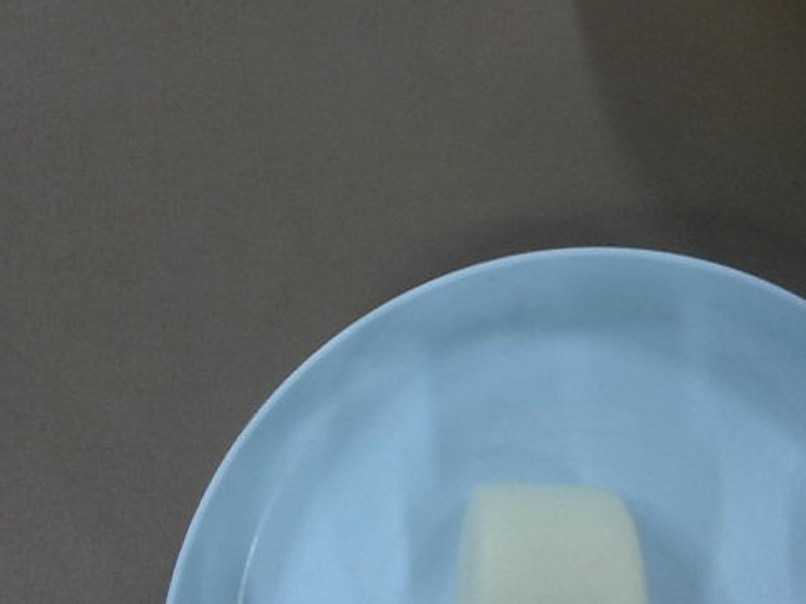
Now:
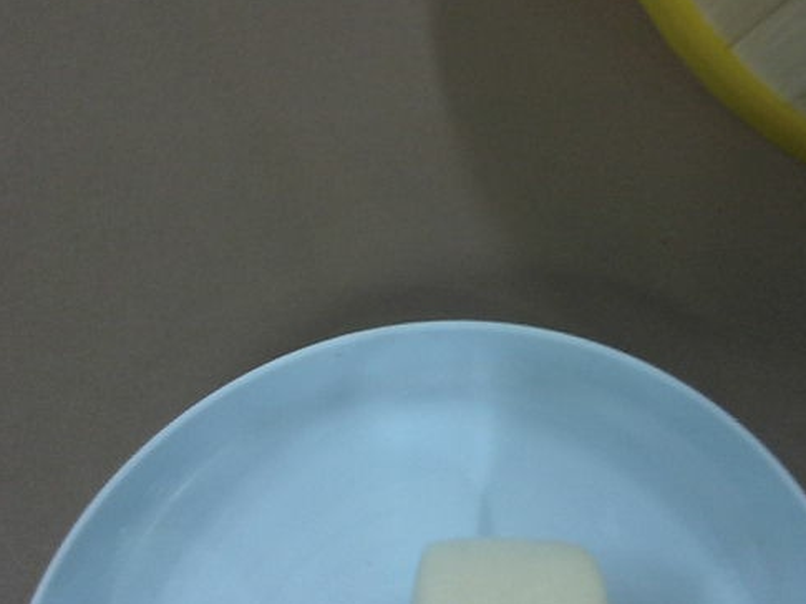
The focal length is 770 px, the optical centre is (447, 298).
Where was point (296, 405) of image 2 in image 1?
[441, 330]
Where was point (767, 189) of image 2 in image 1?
out of view
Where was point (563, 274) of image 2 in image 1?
[692, 215]
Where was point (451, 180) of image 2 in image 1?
[586, 121]
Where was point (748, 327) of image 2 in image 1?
out of view
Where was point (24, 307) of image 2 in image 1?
[176, 235]
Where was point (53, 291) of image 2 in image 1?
[205, 220]
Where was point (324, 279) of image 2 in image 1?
[462, 214]
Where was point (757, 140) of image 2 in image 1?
out of view
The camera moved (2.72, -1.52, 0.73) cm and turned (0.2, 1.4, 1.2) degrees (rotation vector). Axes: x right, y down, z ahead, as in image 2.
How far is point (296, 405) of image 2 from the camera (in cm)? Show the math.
Match in image 1: (441, 330)
Lens distortion: small
With the camera's turn undone = (441, 330) rotated by (-0.2, -1.4, -1.2) degrees = (423, 333)
Parallax in x = 423 − 296 = 127 px
Pixels from centre = 423 − 447 = -24 px
Depth = (focal length × move right − pixels from centre × move ahead) / parallax = (770 × 2.72 − (-24) × 0.73) / 127 = (2094.4 − (-17.52)) / 127 = 2111.92 / 127 = 16.6 cm
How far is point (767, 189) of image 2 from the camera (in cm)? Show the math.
Match in image 1: out of view, so can't triangulate
Estimated depth ≈ 18.4 cm
